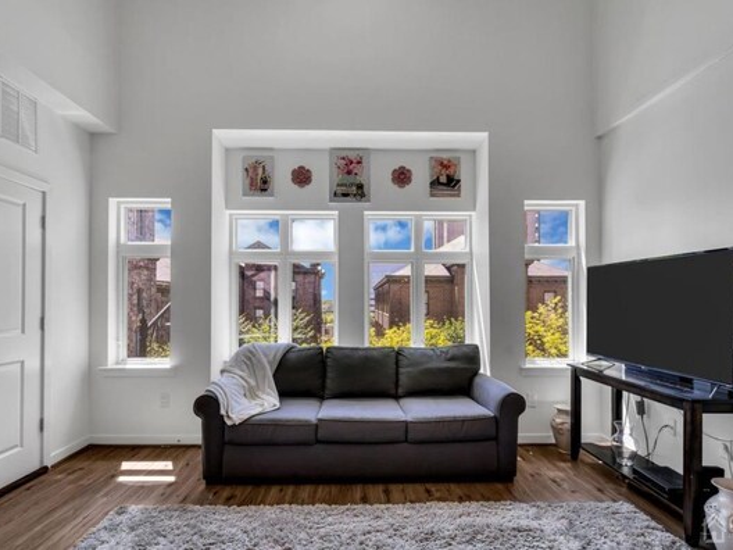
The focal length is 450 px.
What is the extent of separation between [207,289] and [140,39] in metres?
2.33

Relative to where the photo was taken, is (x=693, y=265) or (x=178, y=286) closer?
(x=693, y=265)

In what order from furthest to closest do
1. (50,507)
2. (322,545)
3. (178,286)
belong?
(178,286) > (50,507) > (322,545)

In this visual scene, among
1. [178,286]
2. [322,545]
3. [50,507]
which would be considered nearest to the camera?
[322,545]

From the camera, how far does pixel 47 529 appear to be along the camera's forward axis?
2.57 meters

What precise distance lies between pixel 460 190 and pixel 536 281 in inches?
45.1

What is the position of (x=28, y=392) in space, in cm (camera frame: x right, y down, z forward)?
(-247, 86, 326)

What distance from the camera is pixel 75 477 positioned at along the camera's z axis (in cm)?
329

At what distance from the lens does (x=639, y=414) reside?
11.3ft

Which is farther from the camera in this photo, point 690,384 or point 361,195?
point 361,195

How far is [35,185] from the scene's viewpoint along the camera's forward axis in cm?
332

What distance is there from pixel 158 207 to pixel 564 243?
12.8 ft

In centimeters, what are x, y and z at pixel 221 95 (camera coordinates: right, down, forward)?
(-131, -162, 405)

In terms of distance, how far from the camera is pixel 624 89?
3739 millimetres

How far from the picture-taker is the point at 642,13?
352cm

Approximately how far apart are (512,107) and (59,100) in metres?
3.76

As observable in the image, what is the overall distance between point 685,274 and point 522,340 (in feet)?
5.42

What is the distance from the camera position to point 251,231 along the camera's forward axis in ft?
14.7

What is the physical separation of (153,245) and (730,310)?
433 cm

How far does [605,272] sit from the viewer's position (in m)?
3.43

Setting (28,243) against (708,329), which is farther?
(28,243)

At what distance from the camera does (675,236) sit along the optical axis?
3240 millimetres

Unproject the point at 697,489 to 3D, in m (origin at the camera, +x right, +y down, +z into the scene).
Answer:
(1.75, 1.14, 2.42)
